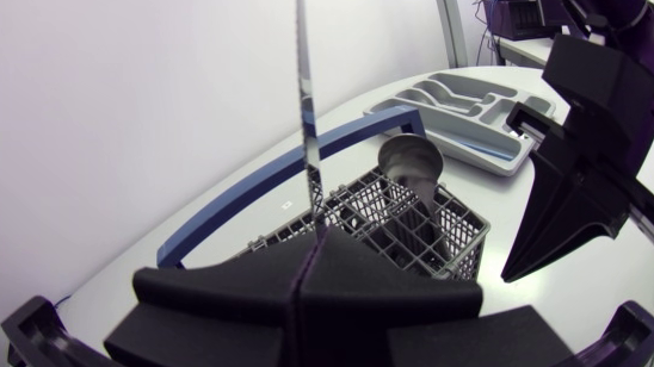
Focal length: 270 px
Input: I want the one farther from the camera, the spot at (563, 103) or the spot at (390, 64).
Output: the spot at (390, 64)
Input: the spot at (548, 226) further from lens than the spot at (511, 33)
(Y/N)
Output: N
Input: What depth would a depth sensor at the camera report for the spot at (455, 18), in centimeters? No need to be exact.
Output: about 72 cm
